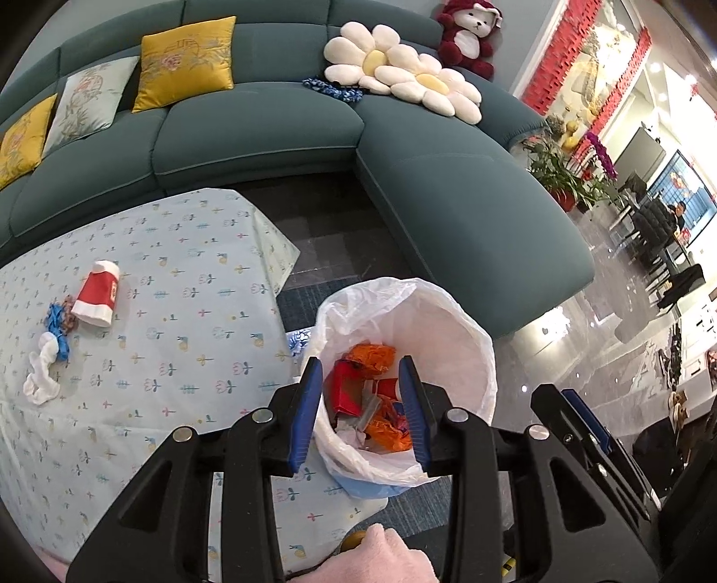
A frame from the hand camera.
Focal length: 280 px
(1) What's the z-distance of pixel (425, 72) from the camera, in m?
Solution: Approximately 1.013 m.
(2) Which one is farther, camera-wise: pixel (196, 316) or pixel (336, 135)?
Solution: Pixel (336, 135).
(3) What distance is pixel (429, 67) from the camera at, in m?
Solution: Approximately 1.011 m.
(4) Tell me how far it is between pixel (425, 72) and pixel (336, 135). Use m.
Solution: Approximately 0.721 m.
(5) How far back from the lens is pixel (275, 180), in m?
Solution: Approximately 1.103 m.
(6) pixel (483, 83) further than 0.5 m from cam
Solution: Yep.
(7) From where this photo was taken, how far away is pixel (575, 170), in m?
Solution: Approximately 1.640 m.
